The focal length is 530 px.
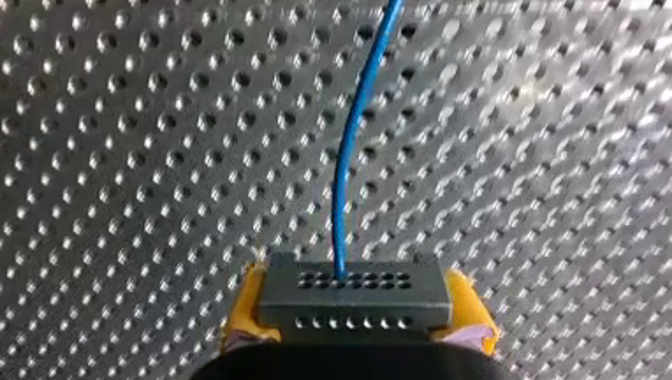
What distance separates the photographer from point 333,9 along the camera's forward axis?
243mm

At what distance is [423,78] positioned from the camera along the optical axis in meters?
0.255

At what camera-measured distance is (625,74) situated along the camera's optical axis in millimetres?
250

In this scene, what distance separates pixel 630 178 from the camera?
0.898ft

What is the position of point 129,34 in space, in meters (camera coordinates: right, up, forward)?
(-0.096, 0.072, 0.252)

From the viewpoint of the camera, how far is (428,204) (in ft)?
0.935

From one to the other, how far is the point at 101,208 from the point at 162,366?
0.118 meters

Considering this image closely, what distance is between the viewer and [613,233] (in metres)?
0.288

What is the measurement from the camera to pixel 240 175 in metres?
0.281

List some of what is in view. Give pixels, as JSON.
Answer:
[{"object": "blue cable", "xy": [350, 145]}, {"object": "grey connector", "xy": [354, 294]}]

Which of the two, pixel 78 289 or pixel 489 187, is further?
pixel 78 289

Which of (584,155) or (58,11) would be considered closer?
(58,11)

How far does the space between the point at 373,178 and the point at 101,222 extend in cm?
15.3

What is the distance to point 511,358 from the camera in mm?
331

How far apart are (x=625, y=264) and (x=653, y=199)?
0.138 ft

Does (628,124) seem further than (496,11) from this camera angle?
Yes

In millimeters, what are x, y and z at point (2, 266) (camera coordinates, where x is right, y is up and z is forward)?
(-195, -45, 313)

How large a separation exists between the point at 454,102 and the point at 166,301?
204 millimetres
